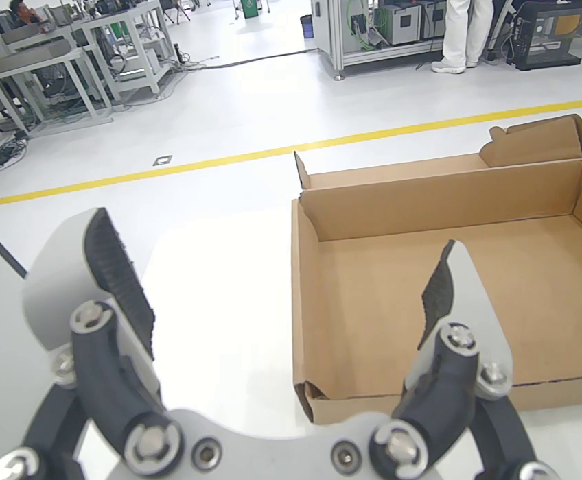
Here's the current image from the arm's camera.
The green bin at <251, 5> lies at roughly 509.7 cm from the camera.
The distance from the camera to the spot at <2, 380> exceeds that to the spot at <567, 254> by 8.1 cm.
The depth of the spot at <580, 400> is 23.0 cm.
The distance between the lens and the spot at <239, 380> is 29.6 cm.
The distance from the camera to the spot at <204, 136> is 242.9 cm.
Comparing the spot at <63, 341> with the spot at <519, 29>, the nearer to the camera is the spot at <63, 341>.
